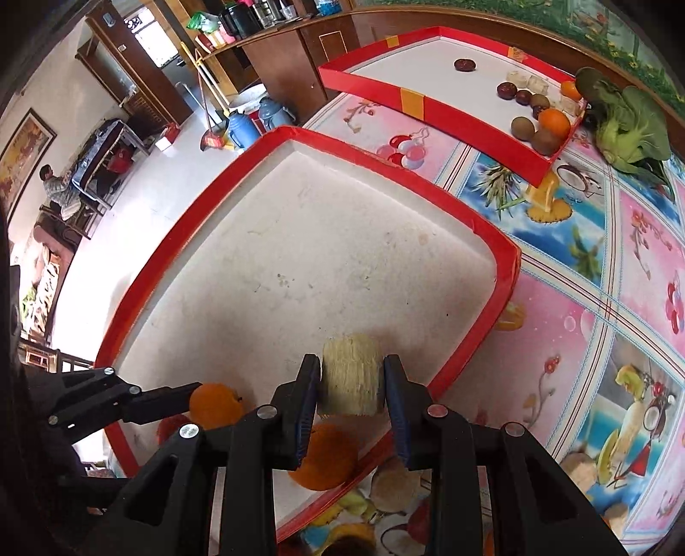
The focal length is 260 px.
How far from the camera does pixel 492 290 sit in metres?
0.138

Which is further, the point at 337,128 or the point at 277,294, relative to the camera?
the point at 337,128

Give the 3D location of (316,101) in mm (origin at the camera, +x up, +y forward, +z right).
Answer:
(1043, 1136, -179)

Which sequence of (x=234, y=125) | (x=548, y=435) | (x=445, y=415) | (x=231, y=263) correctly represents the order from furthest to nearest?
(x=234, y=125), (x=231, y=263), (x=548, y=435), (x=445, y=415)

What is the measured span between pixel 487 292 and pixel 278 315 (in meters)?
0.127

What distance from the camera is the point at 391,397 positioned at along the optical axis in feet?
0.313

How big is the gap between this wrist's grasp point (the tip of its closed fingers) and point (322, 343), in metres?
0.027

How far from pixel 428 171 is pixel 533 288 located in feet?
0.380

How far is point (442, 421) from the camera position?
0.073 meters

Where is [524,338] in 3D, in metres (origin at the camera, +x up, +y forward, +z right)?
(-0.026, 0.128, 0.102)

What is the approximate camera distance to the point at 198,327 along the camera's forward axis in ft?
0.553

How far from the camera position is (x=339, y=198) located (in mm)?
178

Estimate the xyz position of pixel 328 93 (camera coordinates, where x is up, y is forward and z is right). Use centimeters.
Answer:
(104.2, 107.7, -11.0)

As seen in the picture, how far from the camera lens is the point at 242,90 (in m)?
1.343

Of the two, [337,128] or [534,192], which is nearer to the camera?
[534,192]

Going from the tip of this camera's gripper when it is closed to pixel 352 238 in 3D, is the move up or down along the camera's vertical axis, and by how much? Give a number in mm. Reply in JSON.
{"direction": "up", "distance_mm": 72}

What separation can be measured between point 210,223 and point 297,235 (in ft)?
0.267

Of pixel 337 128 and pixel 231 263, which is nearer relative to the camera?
pixel 231 263

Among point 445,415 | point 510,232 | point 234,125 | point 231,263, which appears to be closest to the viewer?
point 445,415

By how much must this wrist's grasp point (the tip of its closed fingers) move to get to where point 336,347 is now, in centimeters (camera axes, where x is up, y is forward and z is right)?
(1.3, -1.2, -0.7)

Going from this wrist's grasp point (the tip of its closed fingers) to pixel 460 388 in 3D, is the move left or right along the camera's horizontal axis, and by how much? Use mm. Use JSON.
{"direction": "right", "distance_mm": 60}

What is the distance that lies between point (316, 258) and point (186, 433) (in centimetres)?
12.7

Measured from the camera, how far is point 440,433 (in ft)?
0.224

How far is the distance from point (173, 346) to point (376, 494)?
0.173 m

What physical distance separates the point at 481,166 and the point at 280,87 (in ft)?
4.866

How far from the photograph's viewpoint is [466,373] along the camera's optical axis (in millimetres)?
131

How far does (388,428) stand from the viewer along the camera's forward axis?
0.128 meters
